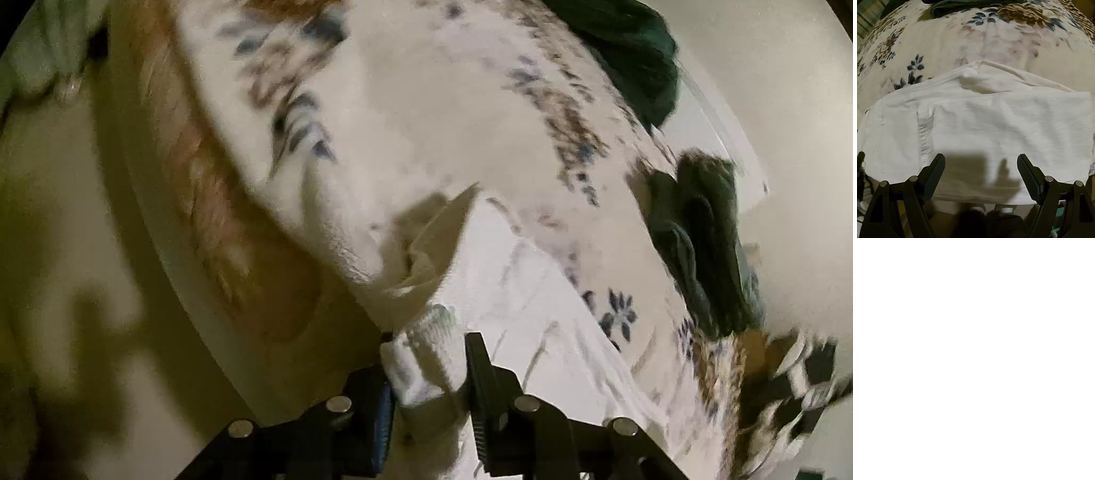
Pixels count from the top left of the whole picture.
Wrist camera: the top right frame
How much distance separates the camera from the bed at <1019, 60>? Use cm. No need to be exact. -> 17 centimetres.
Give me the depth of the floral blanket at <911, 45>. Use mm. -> 211 millimetres.
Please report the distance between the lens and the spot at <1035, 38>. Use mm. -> 172 millimetres.
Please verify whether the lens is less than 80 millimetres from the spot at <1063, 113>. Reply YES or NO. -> NO.
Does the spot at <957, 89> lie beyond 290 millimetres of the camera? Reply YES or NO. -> NO.
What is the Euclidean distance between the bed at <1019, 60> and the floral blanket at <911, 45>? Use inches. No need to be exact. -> 10 inches.
